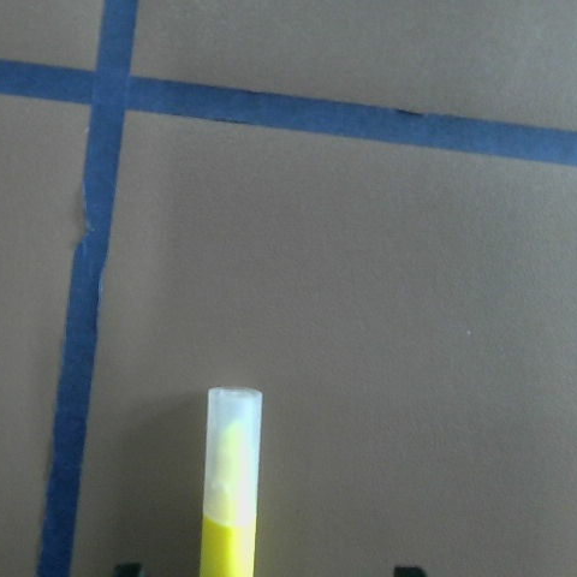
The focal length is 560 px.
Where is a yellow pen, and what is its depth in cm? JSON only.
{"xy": [228, 506], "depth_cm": 15.4}
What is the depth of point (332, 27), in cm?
16.7
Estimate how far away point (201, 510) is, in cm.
16.9
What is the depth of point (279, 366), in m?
0.17
